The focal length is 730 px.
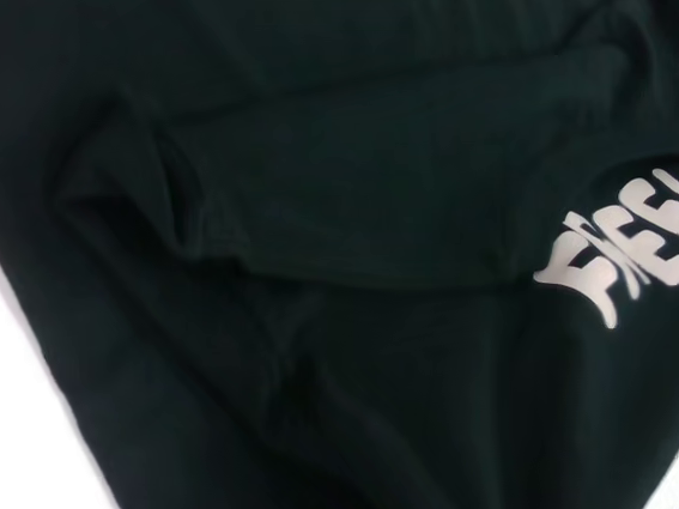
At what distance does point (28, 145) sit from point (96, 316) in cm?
5.3

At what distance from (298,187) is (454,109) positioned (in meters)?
0.105

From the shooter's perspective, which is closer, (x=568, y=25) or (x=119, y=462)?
(x=119, y=462)

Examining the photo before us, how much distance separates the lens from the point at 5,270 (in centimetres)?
19.8

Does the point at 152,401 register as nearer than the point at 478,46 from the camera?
Yes

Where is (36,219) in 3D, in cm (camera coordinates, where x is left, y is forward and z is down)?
(8.6, 20.8, -1.0)

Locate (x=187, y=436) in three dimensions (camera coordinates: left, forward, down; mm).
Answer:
(46, 221, 56)

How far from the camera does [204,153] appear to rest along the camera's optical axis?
0.251 m

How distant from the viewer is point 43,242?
0.208 meters

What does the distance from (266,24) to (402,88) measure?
0.241 feet

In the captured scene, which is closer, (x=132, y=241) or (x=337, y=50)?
(x=132, y=241)

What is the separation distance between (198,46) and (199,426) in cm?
13.2

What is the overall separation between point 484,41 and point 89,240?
0.249 metres

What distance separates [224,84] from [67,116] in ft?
0.208

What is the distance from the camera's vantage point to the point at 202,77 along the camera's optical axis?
25.9 cm

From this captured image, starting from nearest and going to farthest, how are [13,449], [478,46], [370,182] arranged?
[13,449] < [370,182] < [478,46]

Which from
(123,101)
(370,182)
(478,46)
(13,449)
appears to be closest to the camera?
(13,449)

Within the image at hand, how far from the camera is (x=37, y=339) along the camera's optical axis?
0.199 metres

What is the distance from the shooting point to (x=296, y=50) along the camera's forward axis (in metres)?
0.293

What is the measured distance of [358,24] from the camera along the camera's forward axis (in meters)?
0.322

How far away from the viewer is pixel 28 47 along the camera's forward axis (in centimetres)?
21.6

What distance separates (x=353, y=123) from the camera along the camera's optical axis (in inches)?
11.96

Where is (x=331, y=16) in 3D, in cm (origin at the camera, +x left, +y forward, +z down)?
(0.4, 31.0, -10.0)
